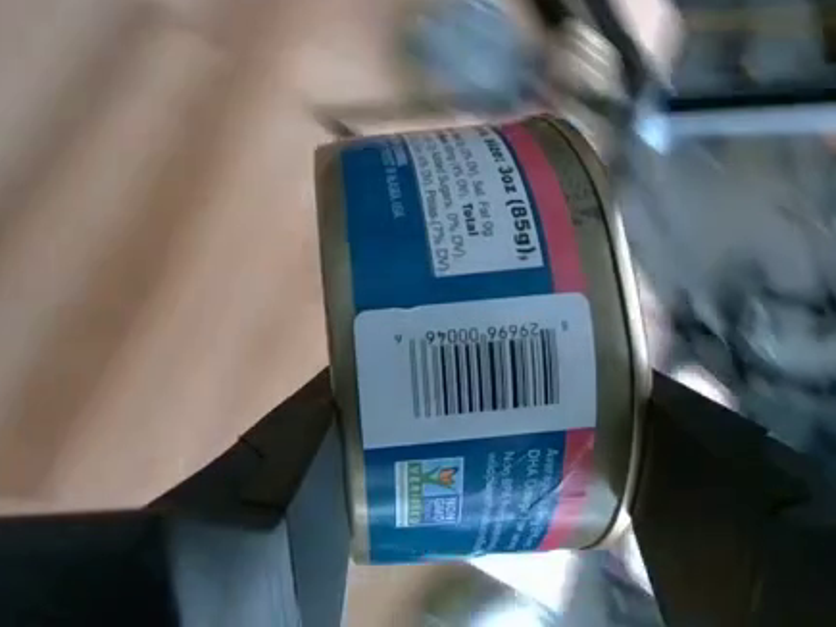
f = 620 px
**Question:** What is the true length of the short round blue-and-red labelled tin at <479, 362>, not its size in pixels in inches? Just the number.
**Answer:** 2.6

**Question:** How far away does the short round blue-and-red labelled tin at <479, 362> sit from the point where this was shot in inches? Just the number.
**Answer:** 3.2

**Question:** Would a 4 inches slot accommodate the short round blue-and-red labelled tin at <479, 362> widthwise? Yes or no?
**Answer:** Yes.

